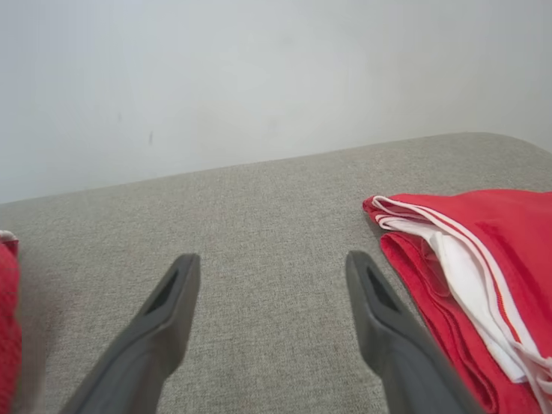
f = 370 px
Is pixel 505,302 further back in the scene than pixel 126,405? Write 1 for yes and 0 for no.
1
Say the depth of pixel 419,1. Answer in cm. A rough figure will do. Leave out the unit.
47
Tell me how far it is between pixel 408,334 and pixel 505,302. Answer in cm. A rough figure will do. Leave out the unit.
12
